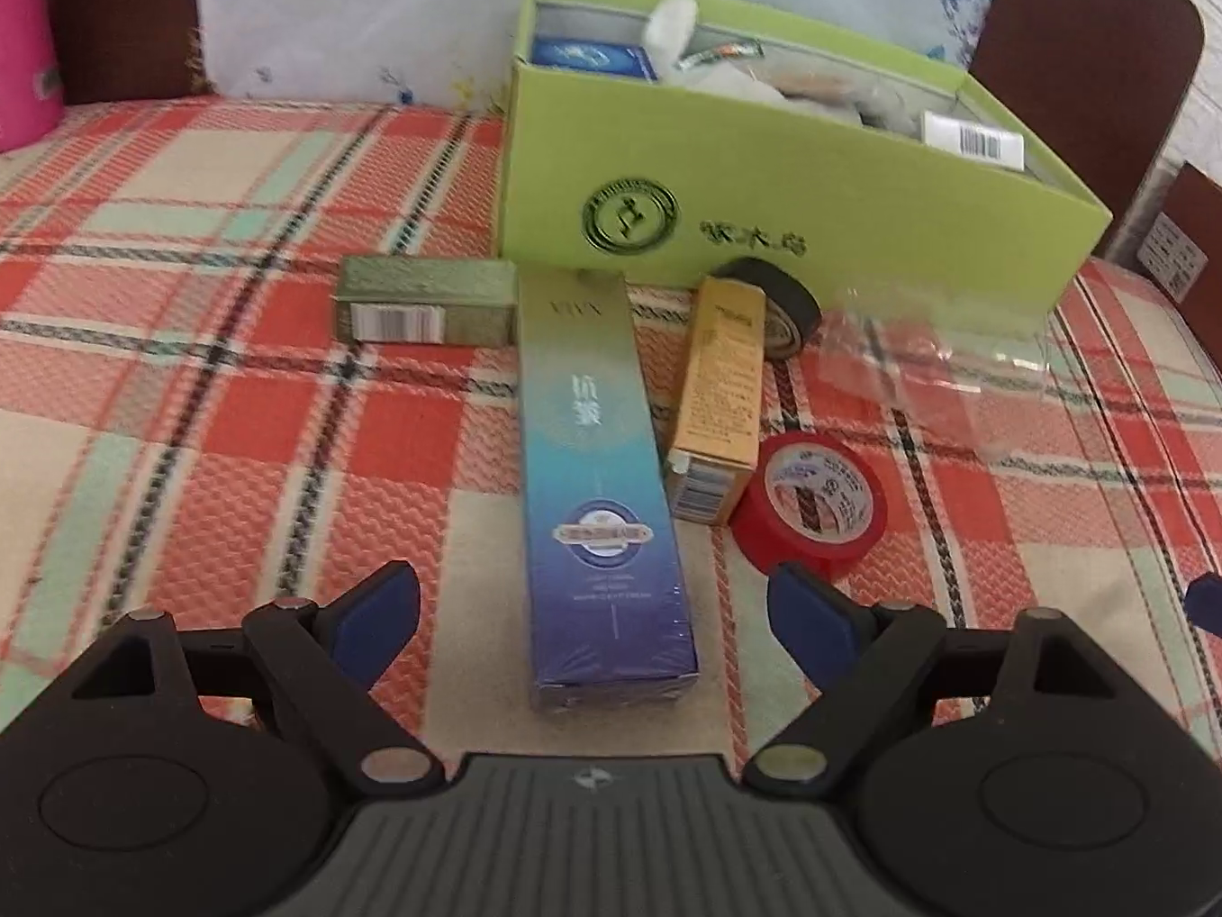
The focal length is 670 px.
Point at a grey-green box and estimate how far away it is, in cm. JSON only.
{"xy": [421, 312], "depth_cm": 21.4}
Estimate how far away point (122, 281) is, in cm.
22.1
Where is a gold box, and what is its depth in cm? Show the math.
Pixel: (719, 393)
Opposite edges: (679, 395), (761, 409)
Size in the image = √((761 − 679)² + (409 − 395)²) = 83 px
True size ≈ 2.4 cm
Distance from the camera = focal length × true size ÷ size in the image = 670 × 2.4 ÷ 83 = 19.4 cm
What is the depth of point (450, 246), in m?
0.264
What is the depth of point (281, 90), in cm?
36.0
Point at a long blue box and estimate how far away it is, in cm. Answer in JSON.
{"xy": [597, 483], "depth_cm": 17.7}
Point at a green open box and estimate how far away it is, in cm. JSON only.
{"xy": [800, 222], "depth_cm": 24.4}
